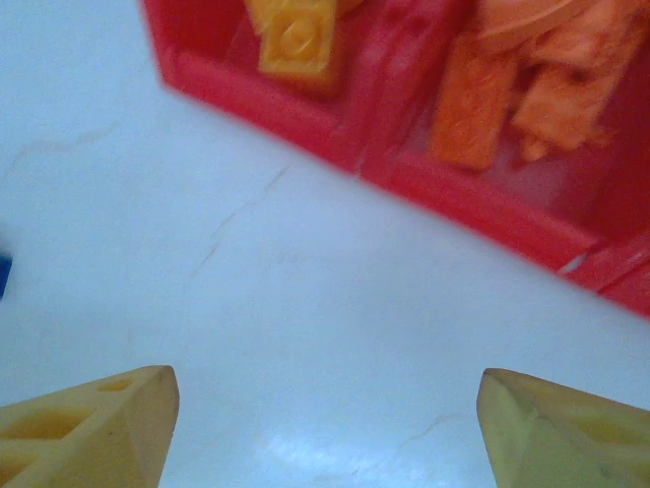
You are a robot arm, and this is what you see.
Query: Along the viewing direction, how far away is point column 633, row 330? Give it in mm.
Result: approx. 199 millimetres
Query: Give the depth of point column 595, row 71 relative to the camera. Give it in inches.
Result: approx. 7.0 inches
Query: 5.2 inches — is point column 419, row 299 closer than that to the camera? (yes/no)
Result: no
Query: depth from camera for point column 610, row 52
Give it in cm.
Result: approx. 17.3 centimetres
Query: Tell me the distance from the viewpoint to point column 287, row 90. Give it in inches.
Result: approx. 8.0 inches
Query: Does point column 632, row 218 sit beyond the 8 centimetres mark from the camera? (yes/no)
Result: yes
